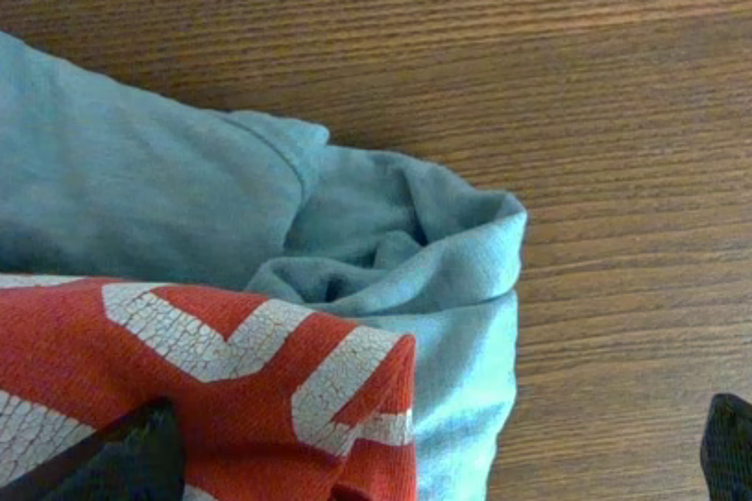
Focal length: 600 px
what's the in-plane offset to the crumpled pale grey-green fabric garment at column 76, row 182 from the tool tip's line

85 mm left, then 19 mm up

What's the distance from my viewpoint to the crumpled pale grey-green fabric garment at column 76, row 182?

Around 137 mm

